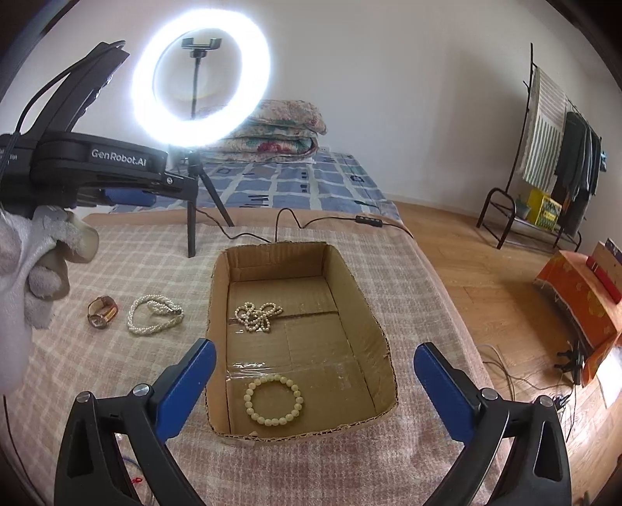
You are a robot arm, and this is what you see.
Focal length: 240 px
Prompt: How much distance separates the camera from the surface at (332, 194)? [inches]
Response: 30.8 inches.

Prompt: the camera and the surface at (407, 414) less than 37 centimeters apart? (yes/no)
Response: Yes.

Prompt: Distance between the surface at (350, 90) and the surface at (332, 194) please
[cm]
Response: 102.9 centimeters.

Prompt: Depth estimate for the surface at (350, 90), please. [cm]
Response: 122.4 centimeters.

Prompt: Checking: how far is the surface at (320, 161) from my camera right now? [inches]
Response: 47.0 inches.

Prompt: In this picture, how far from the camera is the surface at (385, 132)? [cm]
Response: 140.1 centimeters.

